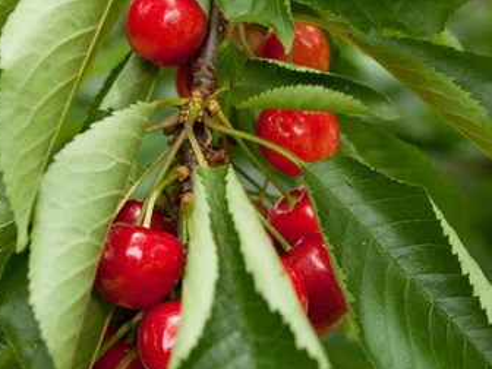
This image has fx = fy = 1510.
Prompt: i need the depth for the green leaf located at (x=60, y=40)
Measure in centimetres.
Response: About 36.1 cm.

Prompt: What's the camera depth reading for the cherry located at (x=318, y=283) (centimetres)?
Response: About 38.0 cm.

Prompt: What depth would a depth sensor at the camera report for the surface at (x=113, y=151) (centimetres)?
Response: About 37.1 cm.

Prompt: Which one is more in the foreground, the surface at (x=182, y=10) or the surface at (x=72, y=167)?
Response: The surface at (x=72, y=167).

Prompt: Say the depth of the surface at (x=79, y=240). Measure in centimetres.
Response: About 35.1 cm.

